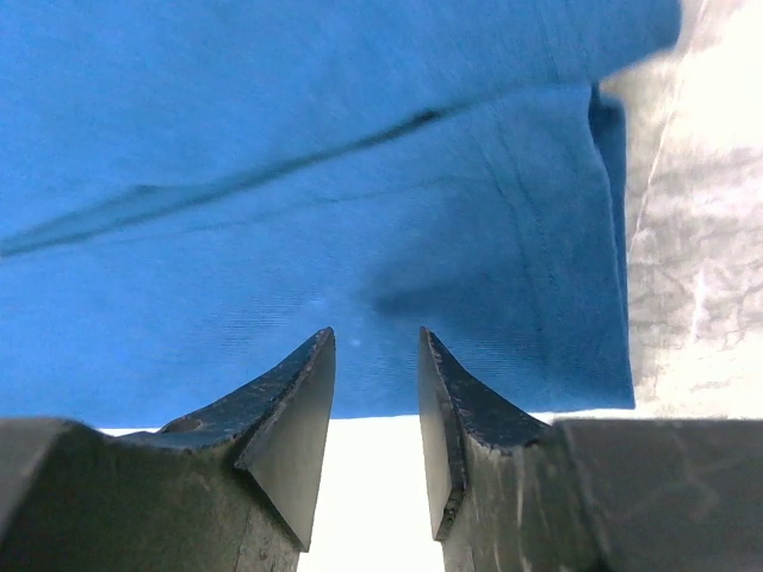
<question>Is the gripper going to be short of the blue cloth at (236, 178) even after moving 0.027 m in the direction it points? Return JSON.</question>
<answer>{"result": true}</answer>
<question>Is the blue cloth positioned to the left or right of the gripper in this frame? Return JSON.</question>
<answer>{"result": "left"}</answer>
